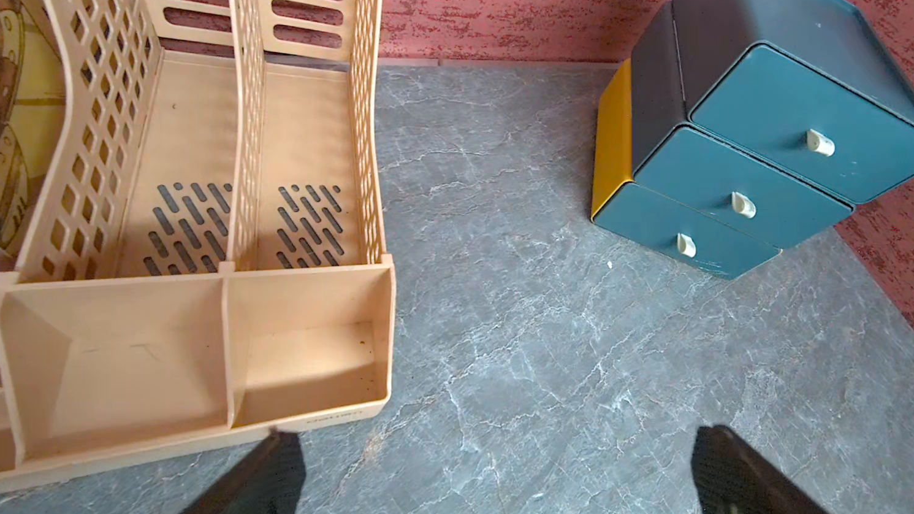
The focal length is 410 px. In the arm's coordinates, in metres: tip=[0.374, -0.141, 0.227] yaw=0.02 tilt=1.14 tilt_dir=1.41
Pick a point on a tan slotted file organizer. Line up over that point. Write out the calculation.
Tan slotted file organizer: pixel (182, 347)
Spot straight below the gripper: (376, 508)
Error right in the image ≈ -0.126 m
Error up in the image ≈ 0.069 m
Image right, in the arm's axes = (cos(yaw), sin(yaw)) = (cos(0.02), sin(0.02)) = (1.000, 0.020)
Image up, in the arm's axes = (-sin(yaw), cos(yaw)) = (-0.020, 1.000)
Move = error right × image right + error up × image up = -0.126 × (1.000, 0.020) + 0.069 × (-0.020, 1.000) = (-0.127, 0.066) m
Target = tip + move = (0.374, -0.141) + (-0.127, 0.066) = (0.247, -0.075) m
Length of the move = √((-0.127)² + 0.066²) = 0.143 m
Already lined up (within 0.02 m)? 0.143 ≥ 0.02, so no
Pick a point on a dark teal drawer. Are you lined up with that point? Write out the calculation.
Dark teal drawer: pixel (794, 130)
Spot straight below the gripper: (376, 508)
Error right in the image ≈ 0.256 m
Error up in the image ≈ 0.222 m
Image right, in the arm's axes = (cos(yaw), sin(yaw)) = (cos(0.02), sin(0.02)) = (1.000, 0.020)
Image up, in the arm's axes = (-sin(yaw), cos(yaw)) = (-0.020, 1.000)
Move = error right × image right + error up × image up = 0.256 × (1.000, 0.020) + 0.222 × (-0.020, 1.000) = (0.252, 0.227) m
Target = tip + move = (0.374, -0.141) + (0.252, 0.227) = (0.626, 0.086) m
Length of the move = √(0.252² + 0.227²) = 0.339 m
Lined up (within 0.02 m)? 0.339 ≥ 0.02, so no
